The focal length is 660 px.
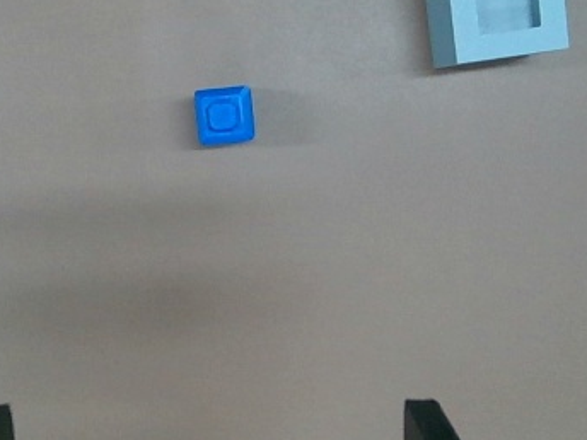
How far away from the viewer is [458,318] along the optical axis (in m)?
0.649

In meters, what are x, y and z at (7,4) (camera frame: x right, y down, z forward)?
(-0.266, -0.201, 0.583)

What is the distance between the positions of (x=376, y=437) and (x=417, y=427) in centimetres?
56.1

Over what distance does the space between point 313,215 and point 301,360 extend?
143 millimetres

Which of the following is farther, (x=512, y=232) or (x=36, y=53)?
(x=512, y=232)

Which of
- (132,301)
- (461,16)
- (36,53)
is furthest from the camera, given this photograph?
(132,301)

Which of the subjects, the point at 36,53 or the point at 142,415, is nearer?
the point at 36,53

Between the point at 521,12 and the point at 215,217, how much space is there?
321 millimetres

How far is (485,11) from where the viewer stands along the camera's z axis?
0.531 metres

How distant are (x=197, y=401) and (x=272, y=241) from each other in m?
0.177

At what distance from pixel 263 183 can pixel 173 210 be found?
9.0 cm

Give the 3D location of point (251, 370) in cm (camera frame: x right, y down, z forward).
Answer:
(-4.2, 14.6, 65.2)

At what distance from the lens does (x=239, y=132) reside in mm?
539

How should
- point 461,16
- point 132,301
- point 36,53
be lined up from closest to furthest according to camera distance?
1. point 461,16
2. point 36,53
3. point 132,301

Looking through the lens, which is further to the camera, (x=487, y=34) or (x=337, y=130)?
(x=337, y=130)

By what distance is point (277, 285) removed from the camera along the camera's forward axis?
2.093ft

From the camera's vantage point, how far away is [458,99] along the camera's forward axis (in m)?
0.612

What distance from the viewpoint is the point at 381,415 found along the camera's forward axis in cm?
66.3

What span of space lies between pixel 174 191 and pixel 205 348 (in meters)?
0.156

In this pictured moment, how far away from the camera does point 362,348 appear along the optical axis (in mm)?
651

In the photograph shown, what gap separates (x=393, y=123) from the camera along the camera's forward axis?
0.614 m

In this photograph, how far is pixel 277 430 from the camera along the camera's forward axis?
66.3 cm

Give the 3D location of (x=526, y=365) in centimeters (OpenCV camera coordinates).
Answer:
(22.4, 14.0, 65.9)
